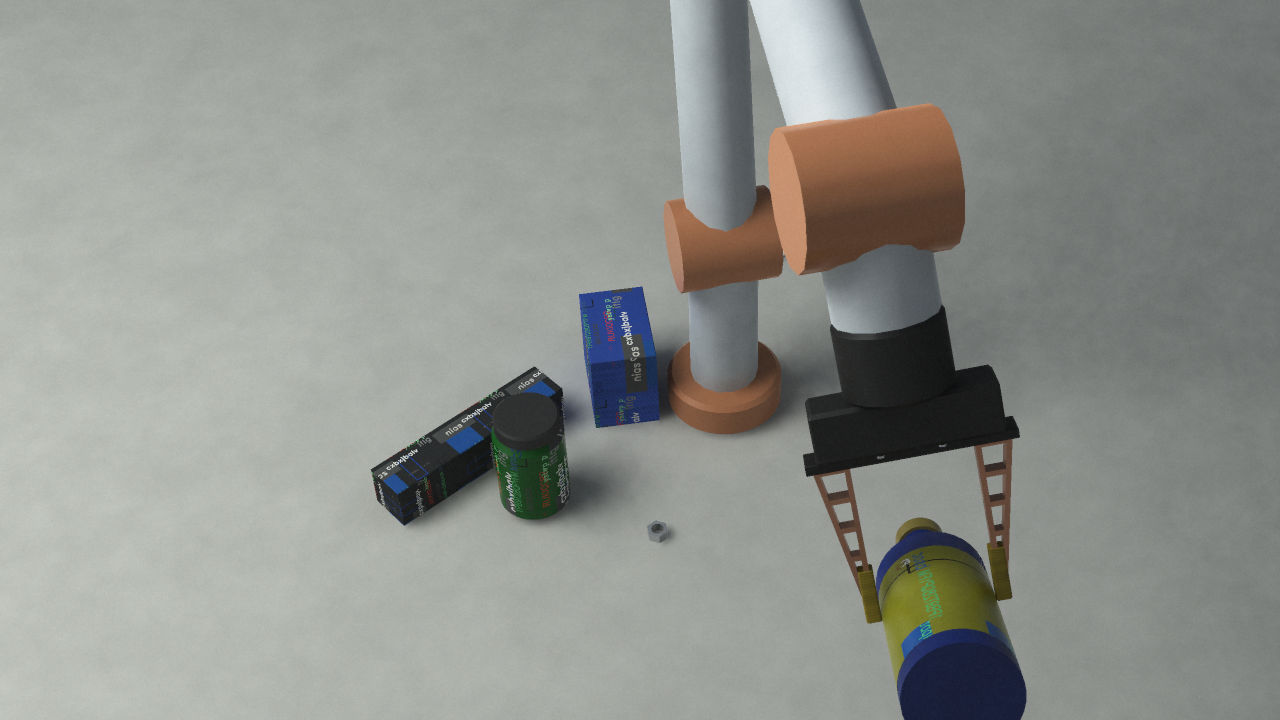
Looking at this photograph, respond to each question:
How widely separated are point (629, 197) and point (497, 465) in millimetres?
434

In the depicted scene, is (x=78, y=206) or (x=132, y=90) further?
(x=132, y=90)

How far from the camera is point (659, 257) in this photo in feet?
5.888

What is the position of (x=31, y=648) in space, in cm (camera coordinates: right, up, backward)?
(-49.5, -23.5, -148.4)

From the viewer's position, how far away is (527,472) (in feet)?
4.954

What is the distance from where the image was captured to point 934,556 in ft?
3.388

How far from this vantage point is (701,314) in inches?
61.15

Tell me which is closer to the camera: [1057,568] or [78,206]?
[1057,568]

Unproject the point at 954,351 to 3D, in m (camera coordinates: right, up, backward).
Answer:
(0.290, 0.008, -1.684)

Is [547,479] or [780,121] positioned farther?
[780,121]

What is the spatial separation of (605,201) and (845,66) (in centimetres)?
90.0

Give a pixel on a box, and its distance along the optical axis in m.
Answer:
[619,357], 1.579 m

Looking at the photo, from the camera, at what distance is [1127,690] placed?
4.631 ft

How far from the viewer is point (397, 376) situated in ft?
5.548

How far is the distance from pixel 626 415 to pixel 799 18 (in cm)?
67.9

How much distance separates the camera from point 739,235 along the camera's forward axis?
1487 millimetres

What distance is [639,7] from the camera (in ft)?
6.913

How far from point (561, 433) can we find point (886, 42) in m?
0.750
